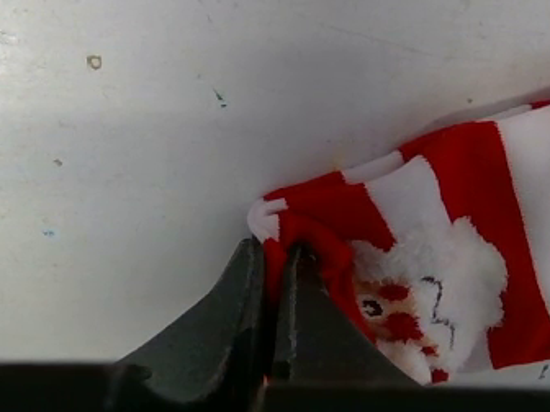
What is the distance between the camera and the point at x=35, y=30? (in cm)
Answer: About 11.8 cm.
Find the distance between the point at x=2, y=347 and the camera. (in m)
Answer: Approximately 0.153 m.
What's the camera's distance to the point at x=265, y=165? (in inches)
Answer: It's about 5.7 in away.
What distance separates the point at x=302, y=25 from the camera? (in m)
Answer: Close to 0.129 m.
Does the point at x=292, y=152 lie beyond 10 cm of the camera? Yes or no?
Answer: Yes
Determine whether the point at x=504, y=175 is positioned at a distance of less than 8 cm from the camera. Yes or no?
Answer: No
